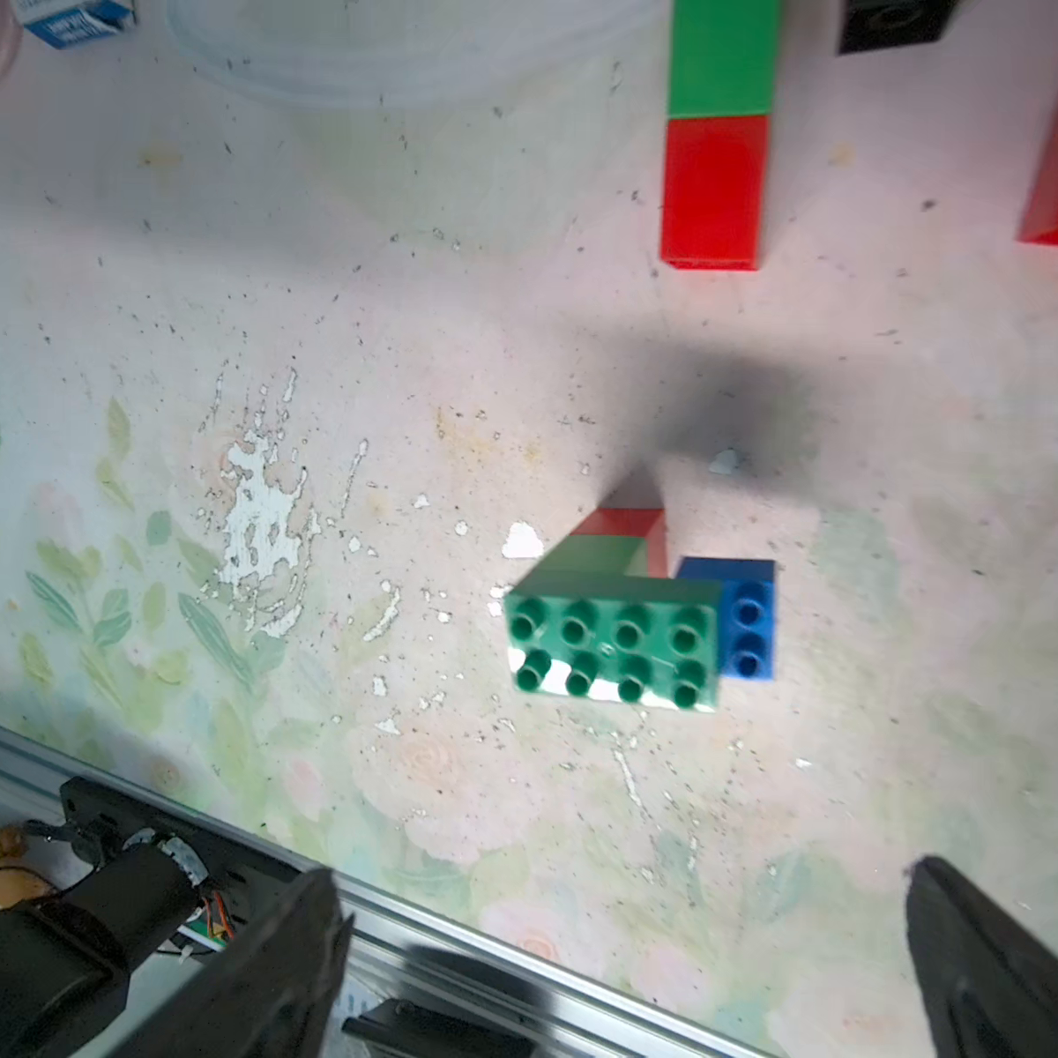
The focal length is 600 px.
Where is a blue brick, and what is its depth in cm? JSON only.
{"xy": [746, 600], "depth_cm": 17.7}
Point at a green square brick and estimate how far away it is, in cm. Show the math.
Pixel: (717, 46)
Opposite edges: (671, 59), (775, 59)
Size in pixels = 775 − 671 = 104 px
Physical size ≈ 3.1 cm
Distance = focal length × physical size ÷ size in pixels = 600 × 3.1 ÷ 104 = 17.9 cm
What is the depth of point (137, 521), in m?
0.342
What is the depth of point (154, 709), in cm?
38.9
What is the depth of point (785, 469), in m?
0.240
